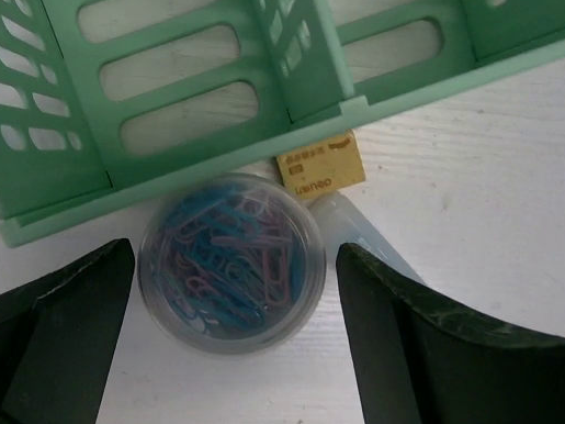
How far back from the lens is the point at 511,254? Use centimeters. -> 19.8 centimeters
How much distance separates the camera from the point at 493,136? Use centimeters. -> 19.0 centimeters
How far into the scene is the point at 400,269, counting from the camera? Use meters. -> 0.188 meters
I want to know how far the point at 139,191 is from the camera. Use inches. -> 3.5 inches
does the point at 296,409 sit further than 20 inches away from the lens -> no
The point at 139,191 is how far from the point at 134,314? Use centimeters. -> 11.0 centimeters
